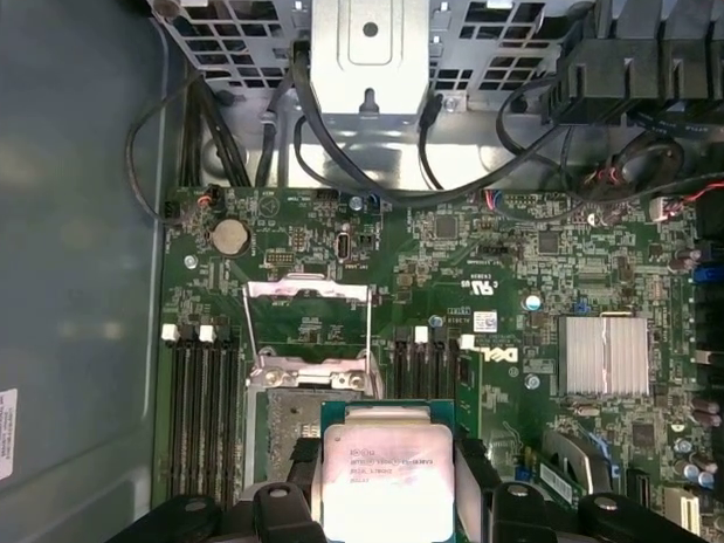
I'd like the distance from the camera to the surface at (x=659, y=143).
About 0.247 m.
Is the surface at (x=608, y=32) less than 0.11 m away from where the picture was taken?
No.
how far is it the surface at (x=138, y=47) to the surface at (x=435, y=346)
About 0.221 m.
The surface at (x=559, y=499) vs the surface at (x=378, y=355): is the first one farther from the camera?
No.
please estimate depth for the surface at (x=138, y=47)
About 0.239 m.
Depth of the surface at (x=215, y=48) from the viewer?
About 0.238 m.
